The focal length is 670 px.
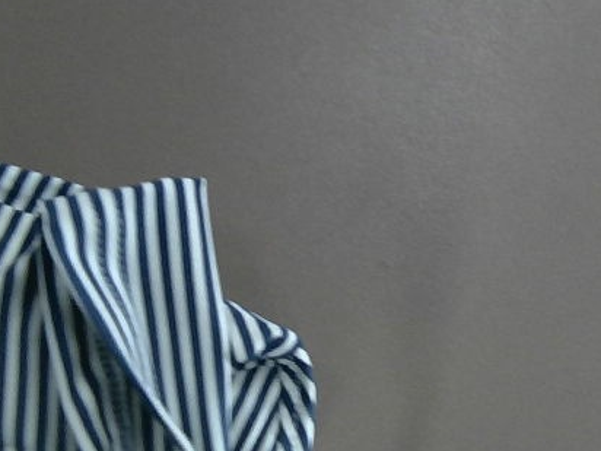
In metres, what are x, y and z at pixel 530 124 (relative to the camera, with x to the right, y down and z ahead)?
(0.086, -0.037, 0.253)

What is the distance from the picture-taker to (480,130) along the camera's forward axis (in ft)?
0.817

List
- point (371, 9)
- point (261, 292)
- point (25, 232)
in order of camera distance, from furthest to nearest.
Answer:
point (371, 9)
point (261, 292)
point (25, 232)

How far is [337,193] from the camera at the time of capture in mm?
236

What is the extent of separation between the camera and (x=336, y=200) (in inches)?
9.27

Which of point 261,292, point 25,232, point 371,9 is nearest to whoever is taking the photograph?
point 25,232

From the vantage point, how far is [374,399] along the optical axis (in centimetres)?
22.8

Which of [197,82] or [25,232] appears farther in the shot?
[197,82]

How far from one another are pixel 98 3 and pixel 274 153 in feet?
0.250

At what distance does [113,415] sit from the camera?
19.8 cm

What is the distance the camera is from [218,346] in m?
0.201

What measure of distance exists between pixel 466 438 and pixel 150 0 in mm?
185

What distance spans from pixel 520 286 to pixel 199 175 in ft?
0.398

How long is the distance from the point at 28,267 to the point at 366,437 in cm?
12.2

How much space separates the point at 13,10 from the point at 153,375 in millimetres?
127

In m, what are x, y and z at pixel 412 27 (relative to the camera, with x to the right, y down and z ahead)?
(0.041, -0.072, 0.250)

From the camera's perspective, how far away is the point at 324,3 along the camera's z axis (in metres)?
0.245

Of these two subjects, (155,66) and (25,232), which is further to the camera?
(155,66)

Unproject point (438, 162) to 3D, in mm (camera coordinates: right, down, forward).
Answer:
(50, -23, 244)

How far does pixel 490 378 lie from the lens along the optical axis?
0.236 meters

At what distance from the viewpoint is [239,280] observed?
0.739 ft

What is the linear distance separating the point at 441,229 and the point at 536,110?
60 millimetres

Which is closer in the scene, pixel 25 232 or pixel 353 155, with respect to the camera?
pixel 25 232
